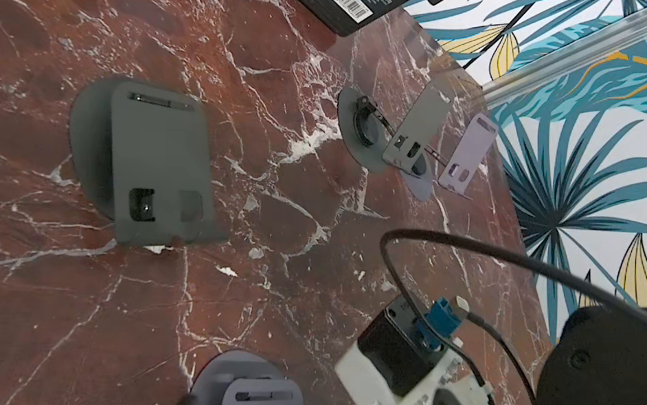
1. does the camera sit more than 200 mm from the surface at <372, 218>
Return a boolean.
True
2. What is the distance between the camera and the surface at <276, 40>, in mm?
The depth is 390 mm.
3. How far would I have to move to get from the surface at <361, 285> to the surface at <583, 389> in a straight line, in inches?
9.7 in
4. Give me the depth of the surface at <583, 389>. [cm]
About 14.9 cm from the camera.
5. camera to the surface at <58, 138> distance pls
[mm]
The camera is 223 mm from the surface at <58, 138>.
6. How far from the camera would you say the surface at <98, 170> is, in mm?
I'd say 235 mm.
